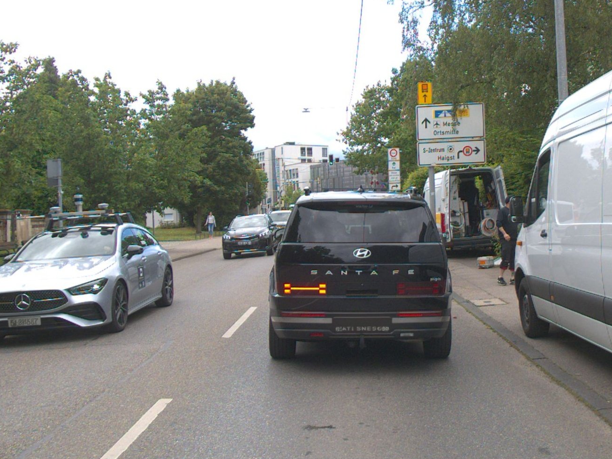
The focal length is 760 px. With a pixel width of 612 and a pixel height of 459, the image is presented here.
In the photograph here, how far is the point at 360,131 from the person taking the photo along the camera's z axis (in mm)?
62199

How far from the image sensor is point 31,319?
10.1 metres

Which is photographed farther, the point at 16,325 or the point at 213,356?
the point at 16,325

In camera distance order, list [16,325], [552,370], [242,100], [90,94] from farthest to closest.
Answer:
[242,100] → [90,94] → [16,325] → [552,370]

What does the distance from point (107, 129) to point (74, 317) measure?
24.1m

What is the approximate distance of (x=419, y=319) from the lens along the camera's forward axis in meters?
7.02

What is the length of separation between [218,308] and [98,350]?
3411 millimetres

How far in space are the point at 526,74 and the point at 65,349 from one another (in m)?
13.6

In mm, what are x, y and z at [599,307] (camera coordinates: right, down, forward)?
(2486, 633, 6265)

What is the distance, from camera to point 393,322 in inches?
279

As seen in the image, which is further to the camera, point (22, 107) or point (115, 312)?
point (22, 107)

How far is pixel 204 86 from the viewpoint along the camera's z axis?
5986 centimetres

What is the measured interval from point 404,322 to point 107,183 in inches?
1062

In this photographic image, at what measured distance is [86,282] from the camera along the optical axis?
33.2 ft

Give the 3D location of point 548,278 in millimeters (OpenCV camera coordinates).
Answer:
(2586, 498, 7926)

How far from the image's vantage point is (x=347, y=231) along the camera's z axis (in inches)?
355

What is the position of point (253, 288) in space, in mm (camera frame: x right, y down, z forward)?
(-1055, 1139, 15539)

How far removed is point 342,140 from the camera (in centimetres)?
6204

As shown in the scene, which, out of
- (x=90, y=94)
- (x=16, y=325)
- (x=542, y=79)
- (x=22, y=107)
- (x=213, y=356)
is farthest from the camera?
(x=90, y=94)

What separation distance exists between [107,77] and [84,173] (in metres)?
3.92

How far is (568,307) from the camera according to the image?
7.28 m

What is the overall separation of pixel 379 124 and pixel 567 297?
61.2 meters

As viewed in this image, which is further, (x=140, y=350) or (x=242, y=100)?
(x=242, y=100)
